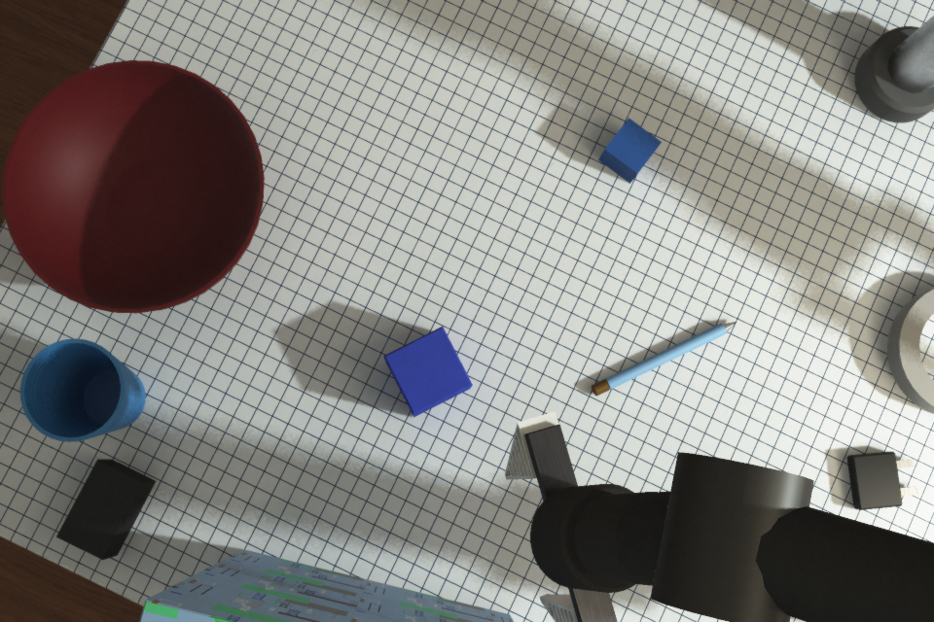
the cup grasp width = 0.077m
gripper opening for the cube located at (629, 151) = 0.033m
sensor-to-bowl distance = 0.909m
